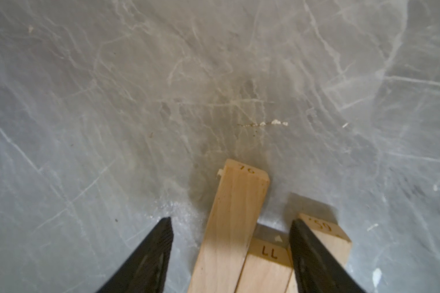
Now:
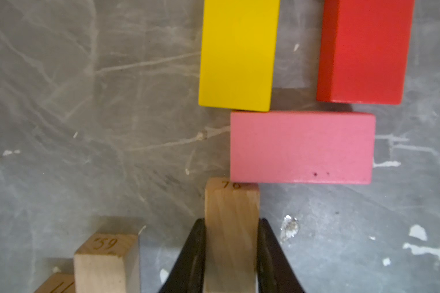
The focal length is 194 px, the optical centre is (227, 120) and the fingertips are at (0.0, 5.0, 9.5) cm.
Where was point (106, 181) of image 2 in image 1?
[357, 173]
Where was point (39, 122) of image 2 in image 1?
[316, 104]
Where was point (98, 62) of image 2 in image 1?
[391, 69]
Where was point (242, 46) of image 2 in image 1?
out of view
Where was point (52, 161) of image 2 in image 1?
[314, 141]
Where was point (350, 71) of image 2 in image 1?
out of view
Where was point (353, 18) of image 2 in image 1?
out of view
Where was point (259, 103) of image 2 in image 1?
out of view
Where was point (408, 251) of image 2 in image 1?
out of view
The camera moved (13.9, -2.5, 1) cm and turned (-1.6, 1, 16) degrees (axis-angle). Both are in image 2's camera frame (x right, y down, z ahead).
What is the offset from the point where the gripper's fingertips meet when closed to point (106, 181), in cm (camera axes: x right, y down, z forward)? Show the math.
Same point in image 1: (357, 173)
Lens distortion: small
With the camera's turn undone = (357, 173) rotated by (1.6, -1, -16) degrees = (360, 130)
Parallax in x = 360 - 106 = 254 px
Pixels from centre = 360 - 227 = 133 px
Depth = (focal length × move right - pixels from centre × move ahead) / parallax = (194 × 13.9 - 133 × 1) / 254 = (2696.6 - 133) / 254 = 2563.6 / 254 = 10.1 cm
Right of the camera ≈ -6.3 cm
Down from the camera ≈ 3.0 cm
Offset = (right, down, depth) - fingertips = (-6.3, 3.0, 10.1) - (0.0, 5.0, 9.5) = (-6.3, -2.0, 0.6) cm
Between the fingers? no
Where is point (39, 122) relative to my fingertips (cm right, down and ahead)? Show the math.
Same point in image 1: (316, 104)
Lens distortion: small
With the camera's turn undone = (316, 104) rotated by (1.6, -1, -16) degrees = (304, 75)
Parallax in x = 304 - 39 = 265 px
Pixels from centre = 304 - 227 = 77 px
Depth = (focal length × move right - pixels from centre × move ahead) / parallax = (194 × 13.9 - 77 × 1) / 265 = (2696.6 - 77) / 265 = 2619.6 / 265 = 9.9 cm
Right of the camera = (x - centre x) × depth / focal length = (39 - 227) × 9.9 / 194 = -9.6 cm
Down from the camera = (y - centre y) × depth / focal length = (122 - 120) × 9.9 / 194 = 0.1 cm
Offset = (right, down, depth) - fingertips = (-9.6, 0.1, 9.9) - (0.0, 5.0, 9.5) = (-9.6, -4.9, 0.4) cm
Between the fingers? no
